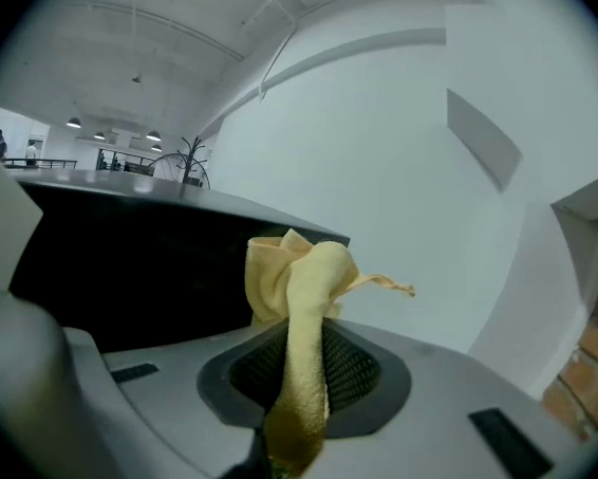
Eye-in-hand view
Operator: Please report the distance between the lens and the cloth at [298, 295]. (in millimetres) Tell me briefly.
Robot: The cloth at [298, 295] sits about 107 mm away.
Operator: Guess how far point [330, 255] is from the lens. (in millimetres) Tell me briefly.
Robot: The depth is 121 mm.
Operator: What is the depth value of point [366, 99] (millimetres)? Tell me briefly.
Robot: The camera is 478 mm from point [366, 99].
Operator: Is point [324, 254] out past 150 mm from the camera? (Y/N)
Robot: N
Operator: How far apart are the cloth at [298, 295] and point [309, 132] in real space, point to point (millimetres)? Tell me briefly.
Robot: That's roughly 770 mm.
